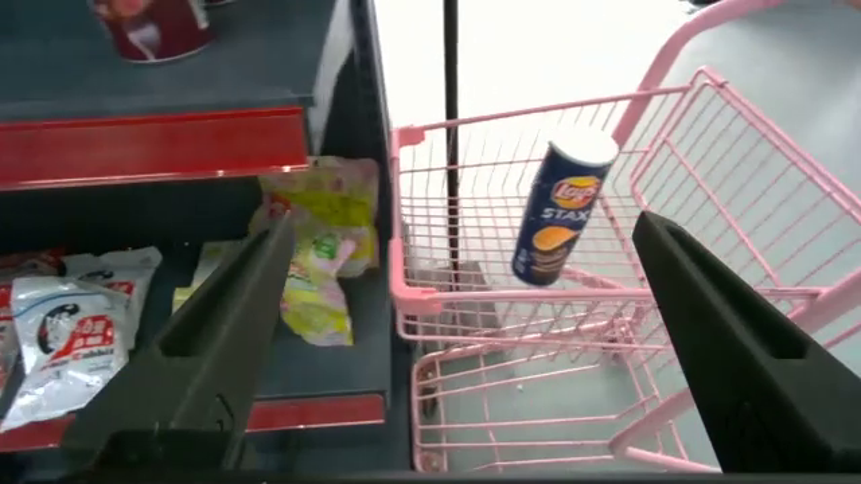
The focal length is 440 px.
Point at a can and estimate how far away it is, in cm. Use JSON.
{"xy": [581, 155], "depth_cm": 43.6}
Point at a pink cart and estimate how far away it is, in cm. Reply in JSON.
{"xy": [552, 387], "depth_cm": 101.6}
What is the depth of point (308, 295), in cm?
53.9
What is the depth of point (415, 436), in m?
0.864
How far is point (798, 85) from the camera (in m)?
2.104
